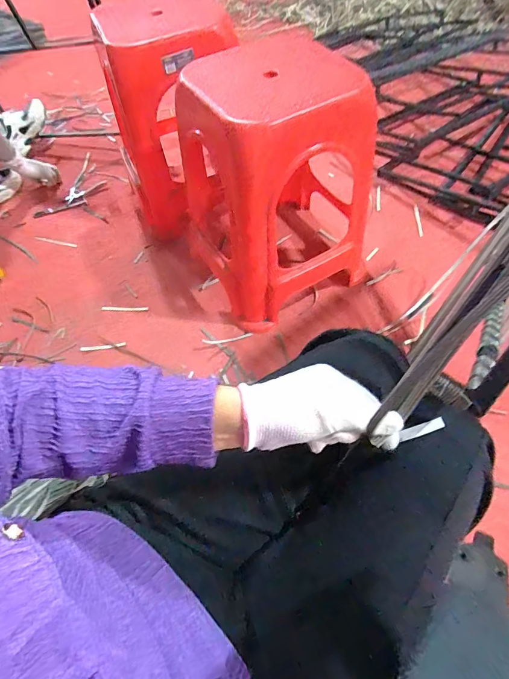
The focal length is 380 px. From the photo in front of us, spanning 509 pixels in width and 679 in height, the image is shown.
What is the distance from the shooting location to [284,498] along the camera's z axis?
388 millimetres

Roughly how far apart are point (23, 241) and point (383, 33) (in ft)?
5.692

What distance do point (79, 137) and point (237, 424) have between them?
163.5cm

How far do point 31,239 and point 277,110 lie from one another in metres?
0.969

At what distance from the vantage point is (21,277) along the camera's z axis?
122.5 centimetres

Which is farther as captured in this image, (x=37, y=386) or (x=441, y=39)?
(x=441, y=39)

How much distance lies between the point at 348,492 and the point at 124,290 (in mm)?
929

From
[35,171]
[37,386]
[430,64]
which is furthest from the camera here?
[430,64]

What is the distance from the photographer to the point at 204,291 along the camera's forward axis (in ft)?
3.553

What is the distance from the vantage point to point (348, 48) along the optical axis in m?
1.696

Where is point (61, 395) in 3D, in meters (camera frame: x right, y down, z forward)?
(-0.148, 0.043, 0.294)

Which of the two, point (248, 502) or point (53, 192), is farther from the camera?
point (53, 192)

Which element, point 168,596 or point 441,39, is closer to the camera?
point 168,596

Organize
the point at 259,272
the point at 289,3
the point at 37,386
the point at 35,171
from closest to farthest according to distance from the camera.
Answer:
the point at 37,386, the point at 259,272, the point at 35,171, the point at 289,3

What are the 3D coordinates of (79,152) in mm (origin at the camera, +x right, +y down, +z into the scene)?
(-686, -733, 1499)

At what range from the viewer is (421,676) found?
0.527 ft

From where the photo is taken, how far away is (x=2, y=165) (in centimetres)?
132.6

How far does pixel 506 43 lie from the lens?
151.4 cm

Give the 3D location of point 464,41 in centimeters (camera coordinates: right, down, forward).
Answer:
(81.5, -116.0, 148.4)

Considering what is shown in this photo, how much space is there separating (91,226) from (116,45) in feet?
1.858

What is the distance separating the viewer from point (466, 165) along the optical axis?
52.32 inches

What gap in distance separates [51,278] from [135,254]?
10.68 inches

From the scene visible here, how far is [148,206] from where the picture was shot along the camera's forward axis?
4.153 ft
